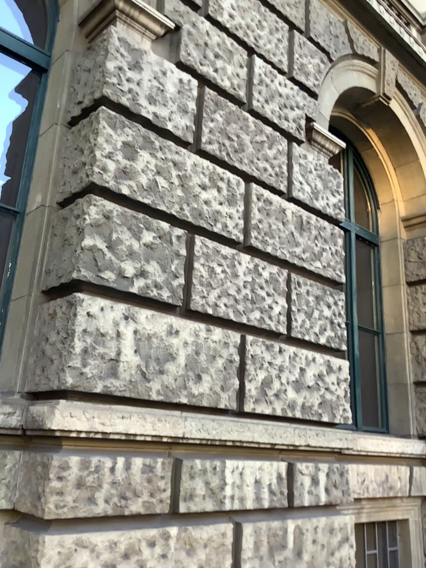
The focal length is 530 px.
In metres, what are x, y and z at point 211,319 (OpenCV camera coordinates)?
(-0.01, 0.20, 3.02)

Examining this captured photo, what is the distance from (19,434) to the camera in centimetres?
236

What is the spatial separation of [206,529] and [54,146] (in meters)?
2.22

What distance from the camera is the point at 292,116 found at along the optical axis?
398 centimetres

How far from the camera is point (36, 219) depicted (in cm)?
286

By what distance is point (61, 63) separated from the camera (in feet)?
10.3

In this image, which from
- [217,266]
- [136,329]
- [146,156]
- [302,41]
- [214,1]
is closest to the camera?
[136,329]

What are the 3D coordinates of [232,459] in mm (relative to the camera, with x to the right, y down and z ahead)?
(104, 964, 2944)

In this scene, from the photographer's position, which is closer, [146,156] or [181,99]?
[146,156]

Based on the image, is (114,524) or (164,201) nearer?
(114,524)

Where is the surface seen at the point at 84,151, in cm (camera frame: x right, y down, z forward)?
(-67, -69, 275)

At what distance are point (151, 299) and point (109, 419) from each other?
2.08 ft

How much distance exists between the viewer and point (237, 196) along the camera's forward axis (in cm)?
337

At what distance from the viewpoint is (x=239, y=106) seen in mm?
3576

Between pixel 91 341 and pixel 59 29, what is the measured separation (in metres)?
2.05

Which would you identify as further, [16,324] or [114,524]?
[16,324]

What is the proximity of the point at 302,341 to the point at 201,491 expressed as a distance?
1241mm

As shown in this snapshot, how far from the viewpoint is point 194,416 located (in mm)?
2784

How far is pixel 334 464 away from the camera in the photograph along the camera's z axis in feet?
11.9

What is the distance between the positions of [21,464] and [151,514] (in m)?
0.65

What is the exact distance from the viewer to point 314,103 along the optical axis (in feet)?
14.1

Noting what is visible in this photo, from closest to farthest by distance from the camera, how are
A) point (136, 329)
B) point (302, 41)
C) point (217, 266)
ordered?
point (136, 329) < point (217, 266) < point (302, 41)

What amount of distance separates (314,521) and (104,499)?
1553 mm
